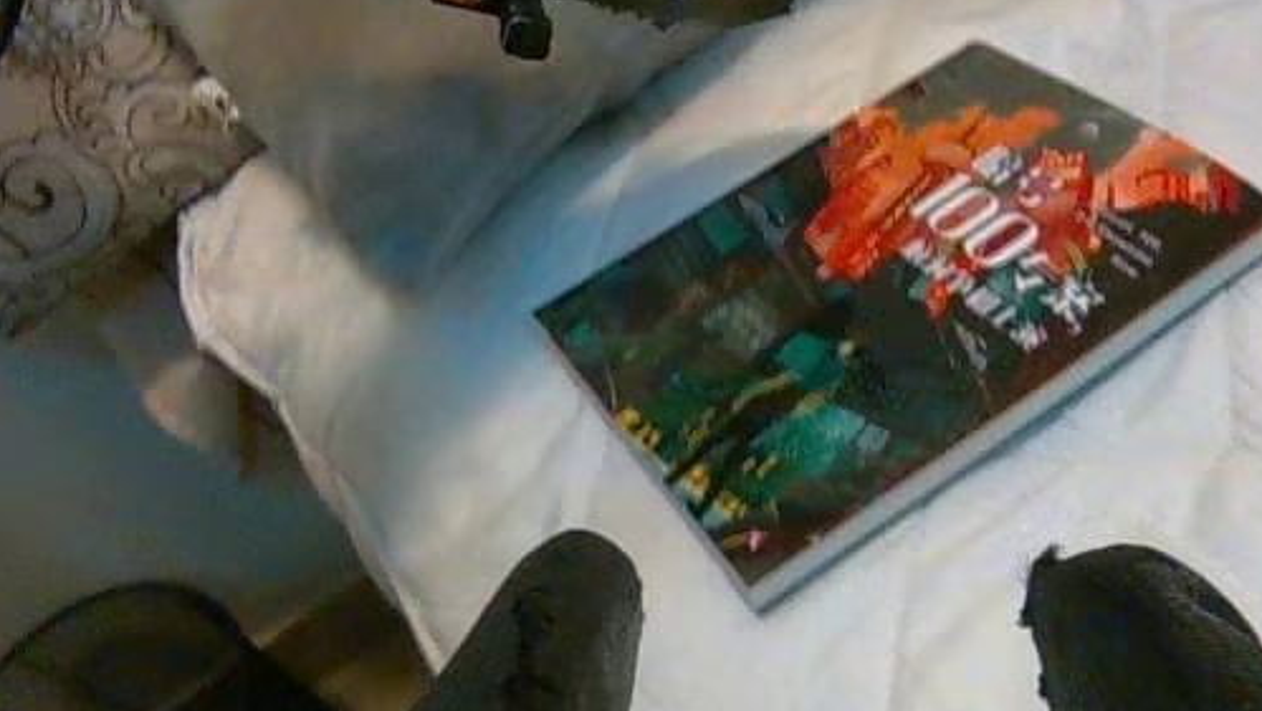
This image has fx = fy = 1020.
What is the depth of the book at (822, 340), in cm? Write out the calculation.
Real size ≈ 21.2 cm
Opposite edges: (645, 463), (1142, 119)
Apparent size = √((1142 - 645)² + (463 - 119)²) = 604 px
Distance = focal length · real size / apparent size = 1020 · 21.2 / 604 = 35.8 cm
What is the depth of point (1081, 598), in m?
0.093
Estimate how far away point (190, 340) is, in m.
0.568
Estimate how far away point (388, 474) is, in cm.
41.1
